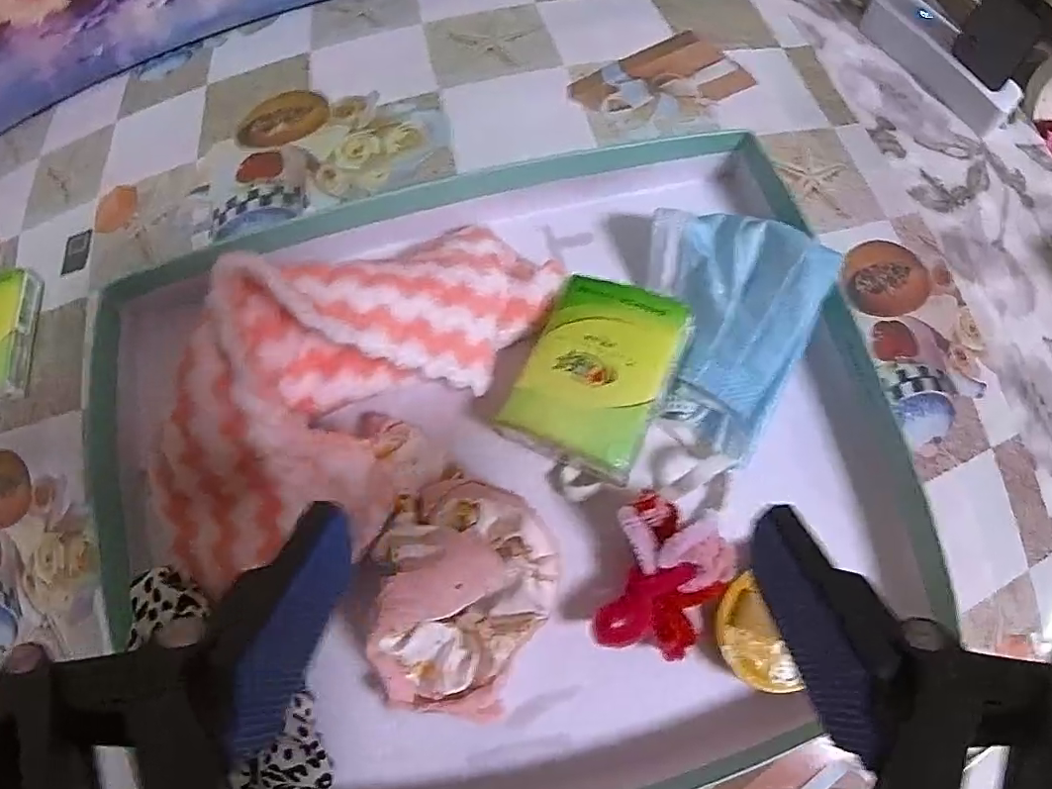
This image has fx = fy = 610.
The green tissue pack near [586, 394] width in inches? 1.9 in.
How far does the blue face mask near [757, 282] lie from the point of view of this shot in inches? 8.6 in.
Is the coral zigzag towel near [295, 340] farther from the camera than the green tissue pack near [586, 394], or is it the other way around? The green tissue pack.
